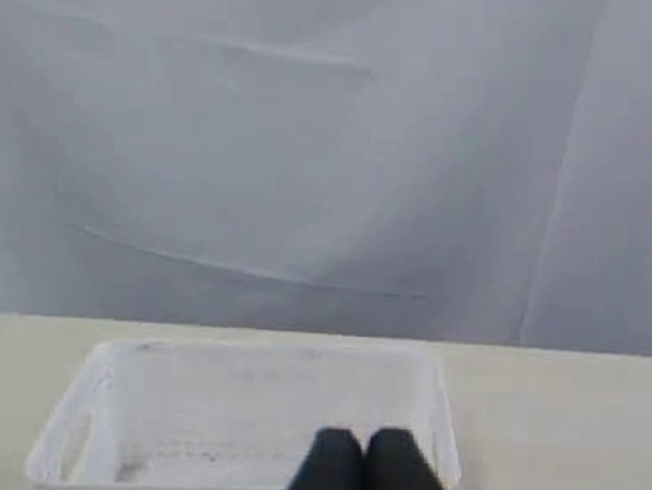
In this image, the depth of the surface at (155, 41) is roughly 41 in.
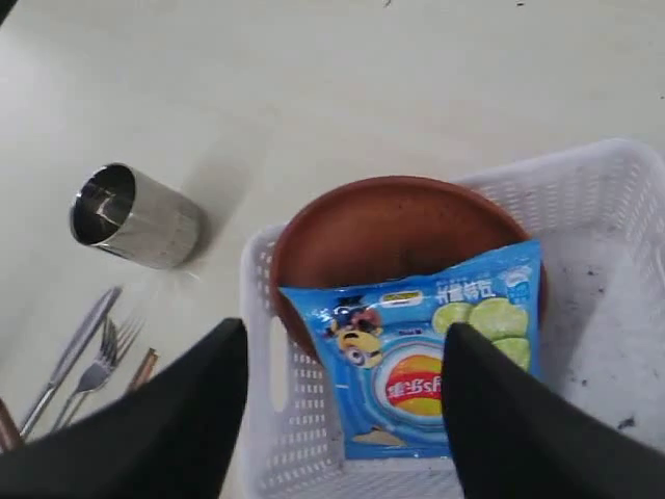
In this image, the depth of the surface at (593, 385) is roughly 11 in.
